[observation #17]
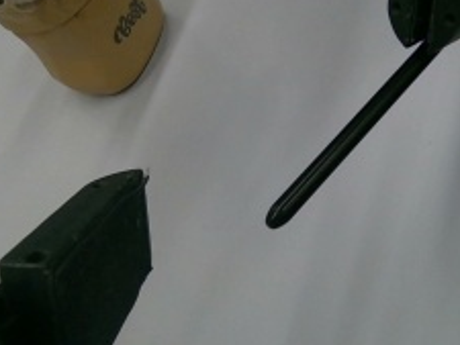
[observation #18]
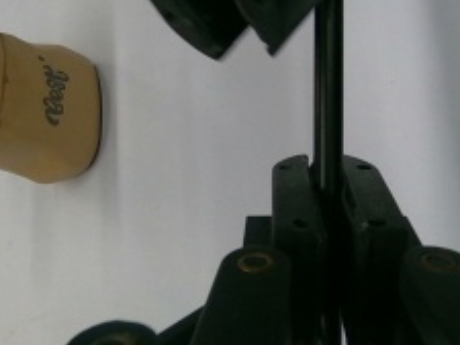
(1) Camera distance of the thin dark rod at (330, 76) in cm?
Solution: 7.8 centimetres
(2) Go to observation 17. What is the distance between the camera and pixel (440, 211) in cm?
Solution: 18.5 centimetres
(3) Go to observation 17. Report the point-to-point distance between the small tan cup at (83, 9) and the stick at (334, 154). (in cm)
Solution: 18.7 centimetres
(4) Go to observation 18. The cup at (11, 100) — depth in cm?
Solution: 24.1 centimetres
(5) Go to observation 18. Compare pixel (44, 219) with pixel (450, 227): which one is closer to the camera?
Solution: pixel (450, 227)
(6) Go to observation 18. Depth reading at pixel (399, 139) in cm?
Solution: 15.9 centimetres
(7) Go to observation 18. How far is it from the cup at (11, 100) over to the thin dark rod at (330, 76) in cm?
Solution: 20.9 centimetres
